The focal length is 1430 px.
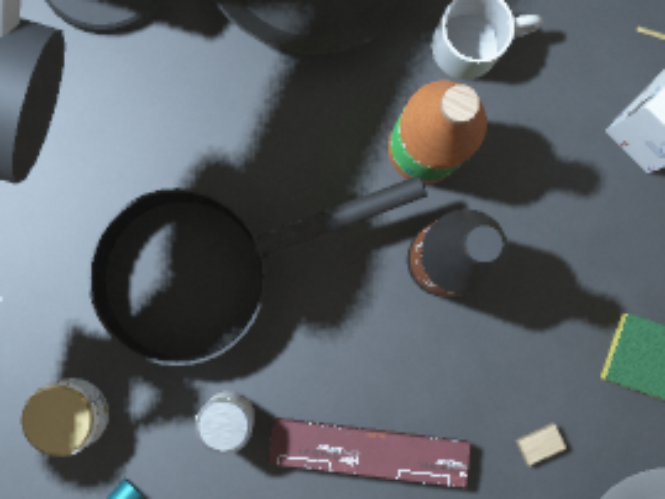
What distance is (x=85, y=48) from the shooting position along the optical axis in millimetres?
1474

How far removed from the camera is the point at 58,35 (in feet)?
3.07

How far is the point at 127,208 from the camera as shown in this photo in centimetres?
138.0

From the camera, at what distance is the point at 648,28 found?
4.904ft

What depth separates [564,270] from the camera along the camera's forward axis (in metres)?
1.48
